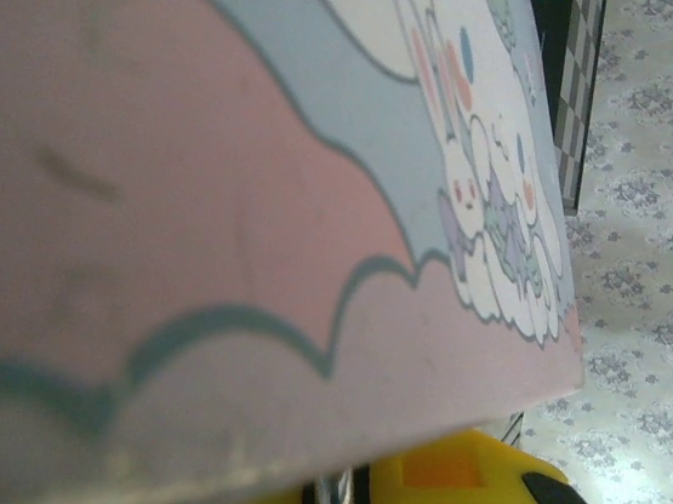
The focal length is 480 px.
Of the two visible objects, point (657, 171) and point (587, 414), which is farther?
point (587, 414)

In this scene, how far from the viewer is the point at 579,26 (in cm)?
41.3

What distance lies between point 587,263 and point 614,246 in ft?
0.126

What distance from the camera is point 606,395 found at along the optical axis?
63.1 centimetres

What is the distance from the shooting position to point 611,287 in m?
0.625

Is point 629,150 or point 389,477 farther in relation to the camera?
point 629,150

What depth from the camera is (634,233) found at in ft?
2.001

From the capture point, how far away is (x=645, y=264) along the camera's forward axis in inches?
23.79

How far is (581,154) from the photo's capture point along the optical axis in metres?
0.522

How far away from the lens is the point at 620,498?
0.625 m

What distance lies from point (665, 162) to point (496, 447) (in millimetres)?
662

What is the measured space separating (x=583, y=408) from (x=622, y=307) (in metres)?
0.147

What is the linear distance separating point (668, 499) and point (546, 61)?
565mm

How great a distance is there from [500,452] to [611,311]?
65.3 centimetres

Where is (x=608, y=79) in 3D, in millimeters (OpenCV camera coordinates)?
(356, -227, 621)

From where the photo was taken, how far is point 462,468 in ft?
0.231

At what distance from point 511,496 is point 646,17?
729 mm

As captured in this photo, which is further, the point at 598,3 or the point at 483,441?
the point at 598,3

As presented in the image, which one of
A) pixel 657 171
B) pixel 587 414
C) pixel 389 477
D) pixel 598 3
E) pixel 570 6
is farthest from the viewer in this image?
pixel 587 414

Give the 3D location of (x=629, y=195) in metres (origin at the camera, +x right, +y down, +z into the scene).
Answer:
(0.377, -0.073, 0.612)

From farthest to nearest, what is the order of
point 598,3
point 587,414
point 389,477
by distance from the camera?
point 587,414 → point 598,3 → point 389,477

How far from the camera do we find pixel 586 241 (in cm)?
64.0

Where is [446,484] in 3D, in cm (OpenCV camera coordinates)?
(1.6, 3.5, 7.1)
